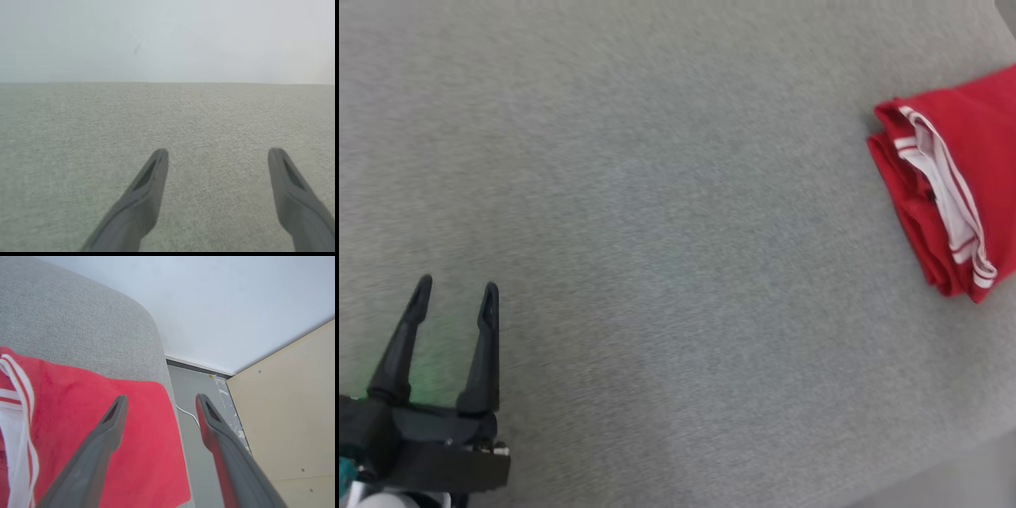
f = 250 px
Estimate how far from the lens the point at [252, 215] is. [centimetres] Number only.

13.8

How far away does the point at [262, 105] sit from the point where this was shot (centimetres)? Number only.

29.4

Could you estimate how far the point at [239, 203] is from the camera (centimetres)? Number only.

14.4

